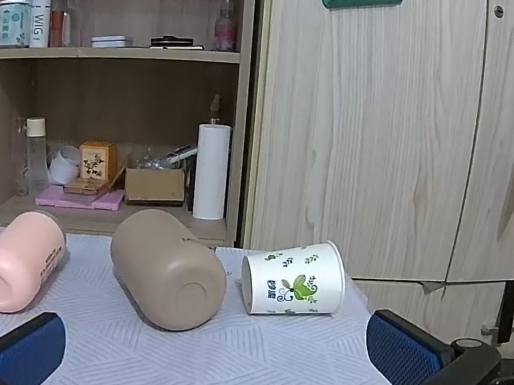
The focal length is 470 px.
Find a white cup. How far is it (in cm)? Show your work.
Position in the image: (295, 287)
Edge pixels: (290, 249), (297, 314)
Apparent size = sqrt((297 - 290)^2 + (314 - 249)^2) = 65 px
Actual size: about 5.8 cm
Depth = focal length * actual size / apparent size = 470 * 5.8 / 65 = 41.9 cm
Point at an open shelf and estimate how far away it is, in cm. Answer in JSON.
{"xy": [119, 54], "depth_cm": 75.9}
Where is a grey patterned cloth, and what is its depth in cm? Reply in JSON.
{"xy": [195, 378], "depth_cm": 32.0}
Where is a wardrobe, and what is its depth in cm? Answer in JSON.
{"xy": [440, 89], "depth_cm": 70.4}
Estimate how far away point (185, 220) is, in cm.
89.6
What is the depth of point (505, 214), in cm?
77.4
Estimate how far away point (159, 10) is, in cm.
98.5
